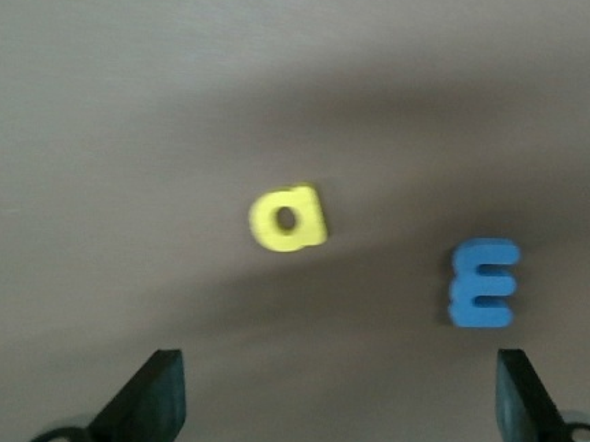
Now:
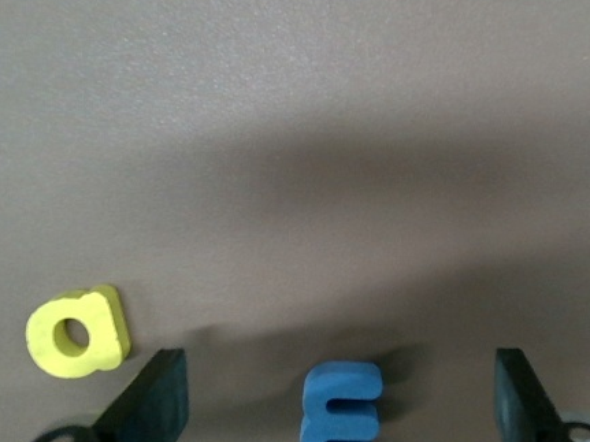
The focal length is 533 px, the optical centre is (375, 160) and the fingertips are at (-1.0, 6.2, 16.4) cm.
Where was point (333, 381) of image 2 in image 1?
[480, 252]
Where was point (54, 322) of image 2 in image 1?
[271, 209]
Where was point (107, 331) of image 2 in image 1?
[312, 216]
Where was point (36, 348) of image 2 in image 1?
[257, 229]
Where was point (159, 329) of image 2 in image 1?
[347, 215]
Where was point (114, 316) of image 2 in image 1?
[316, 205]
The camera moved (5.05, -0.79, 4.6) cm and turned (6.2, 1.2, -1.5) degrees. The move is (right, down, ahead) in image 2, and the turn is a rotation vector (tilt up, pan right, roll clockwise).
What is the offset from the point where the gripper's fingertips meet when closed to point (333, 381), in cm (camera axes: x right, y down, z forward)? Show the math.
Same point in image 1: (480, 252)
Lens distortion: small
With the camera's turn undone = (480, 252) rotated by (-6.2, -1.2, 1.5) degrees = (468, 315)
Shift in x = 468 − 333 = 135 px
Pixels from centre = 468 − 375 = 93 px
Depth = (focal length × move right − pixels from centre × move ahead) / shift = (533 × 5.05 − 93 × 4.6) / 135 = (2691.65 − 427.8) / 135 = 2263.85 / 135 = 16.8 cm
Right of the camera = (x − centre x) × depth / focal length = (333 − 375) × 16.8 / 533 = -1.3 cm
Down from the camera = (y − centre y) × depth / focal length = (381 − 160) × 16.8 / 533 = 7.0 cm
From the fingertips = (right, down, depth) − fingertips = (-1.3, 7.0, 16.8) − (-1.0, 6.2, 16.4) = (-0.3, 0.8, 0.4) cm
Would closing now pinch that exact spot? yes
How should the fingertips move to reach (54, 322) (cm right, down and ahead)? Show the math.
Same point in image 1: (271, 209)
Lens distortion: small
With the camera's turn undone = (271, 209) rotated by (-6.2, -1.2, 1.5) degrees = (256, 265)
Shift in x = 256 − 54 = 202 px
Pixels from centre = 256 − 375 = -119 px
Depth = (focal length × move right − pixels from centre × move ahead) / shift = (533 × 5.05 − (-119) × 4.6) / 202 = (2691.65 − (-547.4)) / 202 = 3239.05 / 202 = 16.0 cm
Right of the camera ≈ -9.8 cm
Down from the camera ≈ 4.9 cm
From the fingertips = (right, down, depth) − fingertips = (-9.8, 4.9, 16.0) − (-1.0, 6.2, 16.4) = (-8.8, -1.3, -0.4) cm
Would closing now pinch that exact spot? no
